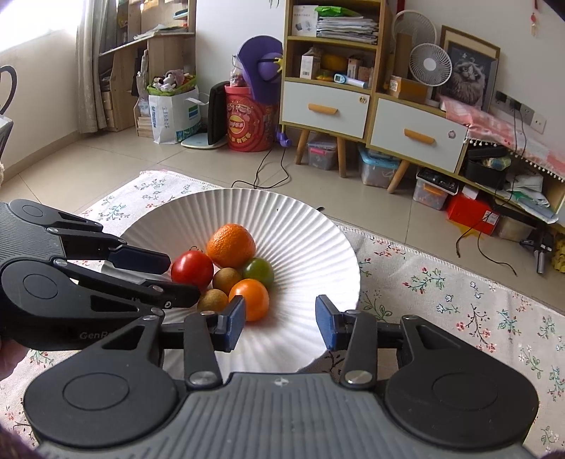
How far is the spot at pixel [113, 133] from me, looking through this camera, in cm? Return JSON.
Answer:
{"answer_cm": 160.8}
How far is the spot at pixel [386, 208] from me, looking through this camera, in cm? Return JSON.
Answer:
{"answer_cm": 93.2}
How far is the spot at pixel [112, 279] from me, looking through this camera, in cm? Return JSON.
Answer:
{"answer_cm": 11.5}
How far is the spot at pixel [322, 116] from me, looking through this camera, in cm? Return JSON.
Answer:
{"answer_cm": 93.9}
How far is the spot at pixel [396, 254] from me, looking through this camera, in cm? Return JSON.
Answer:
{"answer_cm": 25.9}
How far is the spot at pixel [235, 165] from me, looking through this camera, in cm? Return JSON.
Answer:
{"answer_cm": 113.1}
